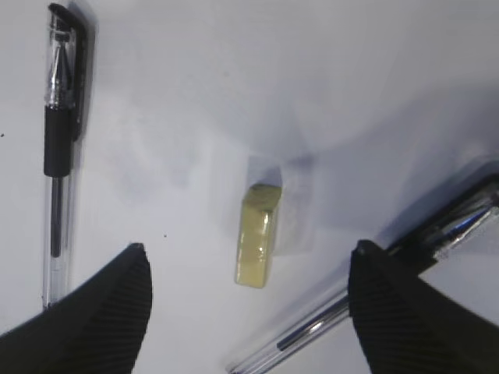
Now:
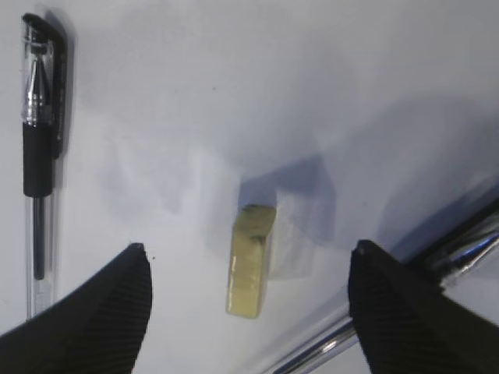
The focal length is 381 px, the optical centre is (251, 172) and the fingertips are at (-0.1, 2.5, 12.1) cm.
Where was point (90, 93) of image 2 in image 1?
[109, 79]
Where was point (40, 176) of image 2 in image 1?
[60, 157]
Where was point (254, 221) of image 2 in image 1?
[261, 198]
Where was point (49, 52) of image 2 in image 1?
[71, 40]
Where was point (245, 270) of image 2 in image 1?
[253, 243]
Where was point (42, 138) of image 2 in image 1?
[62, 120]
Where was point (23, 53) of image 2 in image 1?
[47, 40]
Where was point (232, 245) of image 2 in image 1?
[241, 218]
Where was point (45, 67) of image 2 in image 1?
[68, 53]
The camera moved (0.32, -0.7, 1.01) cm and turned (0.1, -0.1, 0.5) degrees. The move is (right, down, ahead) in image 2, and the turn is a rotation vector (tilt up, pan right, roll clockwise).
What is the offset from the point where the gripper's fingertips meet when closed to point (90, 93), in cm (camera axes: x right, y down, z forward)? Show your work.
In image 1: (109, 79)
Lens distortion: small
Without the rotation = (109, 79) rotated by (-0.1, 0.1, -0.5) degrees = (109, 81)
Disparity in x = 109 - 90 = 19 px
Pixels from centre = 109 - 251 = -142 px
Depth = (focal length * move right - pixels from centre * move ahead) / disparity = (381 * 0.32 - (-142) * 1.01) / 19 = (121.92 - (-143.42)) / 19 = 265.34 / 19 = 14.0 cm
Right of the camera = (x - centre x) * depth / focal length = (90 - 251) * 14.0 / 381 = -5.9 cm
Down from the camera = (y - centre y) * depth / focal length = (93 - 172) * 14.0 / 381 = -2.9 cm
Offset = (right, down, depth) - fingertips = (-5.9, -2.9, 14.0) - (-0.1, 2.5, 12.1) = (-5.8, -5.4, 1.9) cm
If I closed now, would that point be between the fingertips? no
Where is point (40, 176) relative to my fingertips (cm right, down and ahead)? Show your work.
In image 1: (60, 157)
Lens distortion: small
Without the rotation = (60, 157) rotated by (-0.1, 0.1, -0.5) degrees = (61, 159)
Disparity in x = 61 - 40 = 21 px
Pixels from centre = 61 - 251 = -190 px
Depth = (focal length * move right - pixels from centre * move ahead) / disparity = (381 * 0.32 - (-190) * 1.01) / 21 = (121.92 - (-191.9)) / 21 = 313.82 / 21 = 14.9 cm
Right of the camera = (x - centre x) * depth / focal length = (40 - 251) * 14.9 / 381 = -8.3 cm
Down from the camera = (y - centre y) * depth / focal length = (176 - 172) * 14.9 / 381 = 0.2 cm
Offset = (right, down, depth) - fingertips = (-8.3, 0.2, 14.9) - (-0.1, 2.5, 12.1) = (-8.2, -2.3, 2.8) cm
If I closed now, would that point be between the fingertips? no
